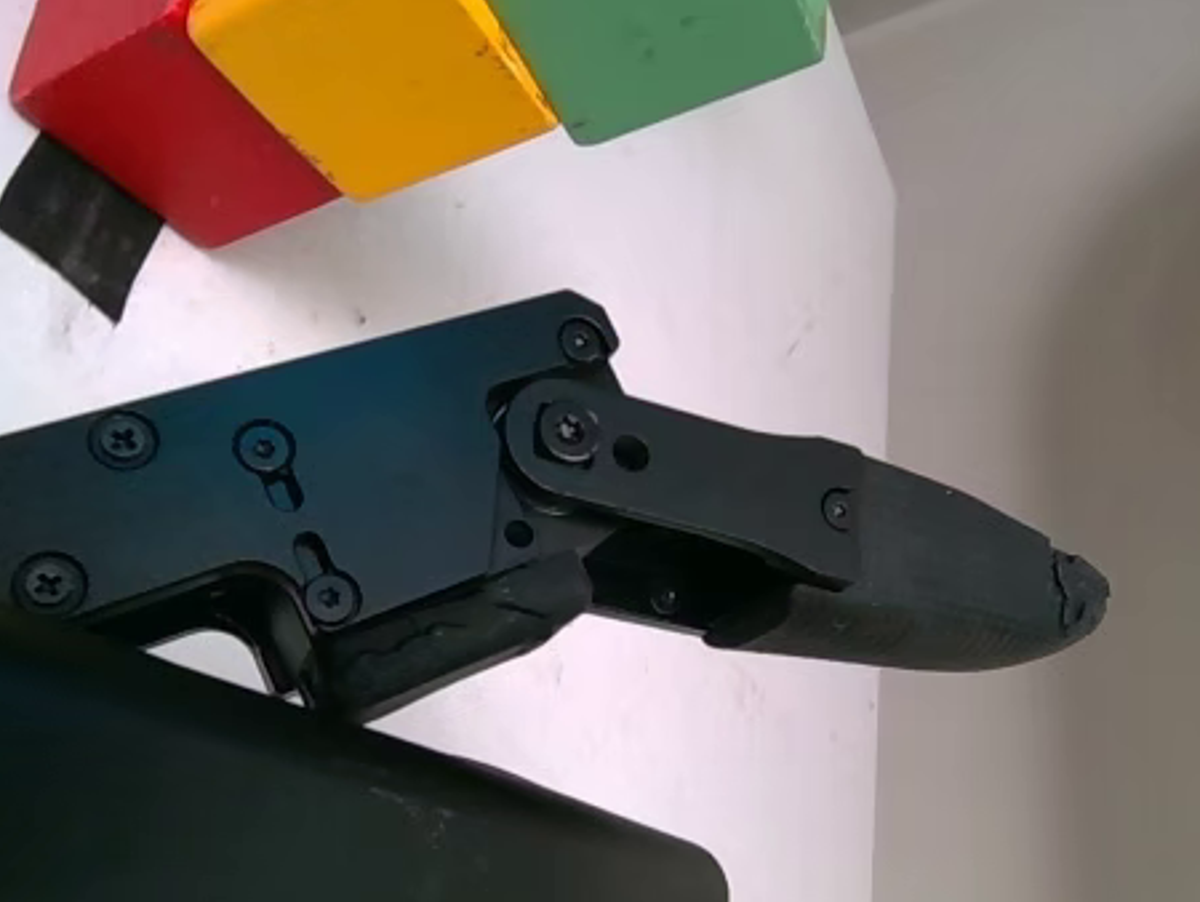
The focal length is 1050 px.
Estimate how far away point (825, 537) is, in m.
0.09
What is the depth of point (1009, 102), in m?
0.91
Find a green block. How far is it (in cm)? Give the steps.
Position in the image: (654, 22)
Edge pixels: (521, 49), (822, 49)
Apparent span = 822 - 521 = 301 px
Physical span: about 5.4 cm
Distance = focal length * physical span / apparent span = 1050 * 5.4 / 301 = 18.8 cm
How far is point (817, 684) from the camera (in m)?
0.58
